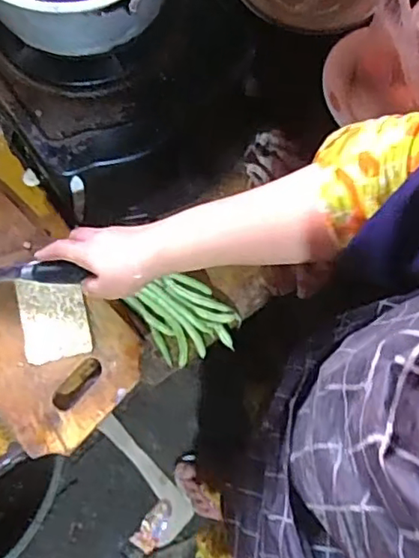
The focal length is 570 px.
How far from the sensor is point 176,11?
63.0cm

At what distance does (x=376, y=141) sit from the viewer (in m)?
0.419

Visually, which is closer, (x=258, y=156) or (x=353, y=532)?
(x=353, y=532)

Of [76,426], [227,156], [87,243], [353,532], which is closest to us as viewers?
[353,532]

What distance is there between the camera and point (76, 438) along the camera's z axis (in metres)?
0.597

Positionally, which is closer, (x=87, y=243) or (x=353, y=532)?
(x=353, y=532)

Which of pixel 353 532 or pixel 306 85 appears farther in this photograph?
pixel 306 85

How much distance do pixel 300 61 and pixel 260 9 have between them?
0.086m

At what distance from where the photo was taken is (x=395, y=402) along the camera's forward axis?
27.2 cm

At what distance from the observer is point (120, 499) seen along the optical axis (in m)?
1.230

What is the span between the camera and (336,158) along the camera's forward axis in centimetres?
42.6

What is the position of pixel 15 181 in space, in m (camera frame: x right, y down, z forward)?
(-0.233, -0.117, 0.653)

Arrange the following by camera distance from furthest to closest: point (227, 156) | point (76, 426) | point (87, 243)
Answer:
point (227, 156)
point (76, 426)
point (87, 243)

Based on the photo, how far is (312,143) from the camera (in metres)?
0.701

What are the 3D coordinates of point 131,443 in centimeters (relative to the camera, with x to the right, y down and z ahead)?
(-16.5, 31.5, 124.7)

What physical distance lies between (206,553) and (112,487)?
281 millimetres

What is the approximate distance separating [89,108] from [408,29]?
1.142 feet

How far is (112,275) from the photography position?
0.514 meters

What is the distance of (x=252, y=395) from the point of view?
1.079 metres

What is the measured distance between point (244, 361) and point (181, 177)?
1.711 feet

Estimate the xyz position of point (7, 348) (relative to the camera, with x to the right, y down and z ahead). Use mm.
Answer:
(-214, 69, 609)

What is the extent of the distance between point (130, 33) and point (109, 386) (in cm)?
35.4

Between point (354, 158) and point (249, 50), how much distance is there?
323 mm
